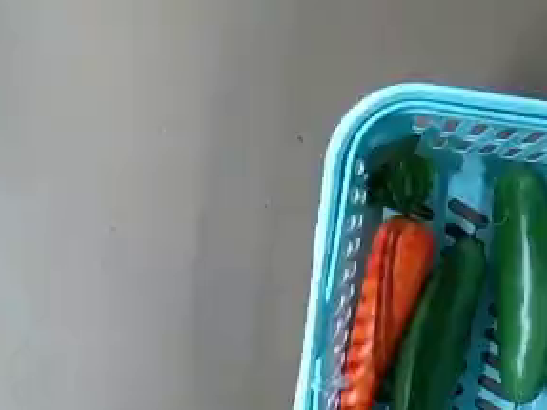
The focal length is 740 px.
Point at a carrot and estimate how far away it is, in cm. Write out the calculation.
Location: (403, 246)
Opposite edges: (355, 319), (402, 335)
Apparent size = sqrt((402 - 355)^2 + (335 - 319)^2) = 50 px
Real size: about 3.5 cm
Depth = focal length * real size / apparent size = 740 * 3.5 / 50 = 51.8 cm
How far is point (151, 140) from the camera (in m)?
0.537
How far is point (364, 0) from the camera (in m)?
0.525
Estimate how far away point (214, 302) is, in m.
0.556
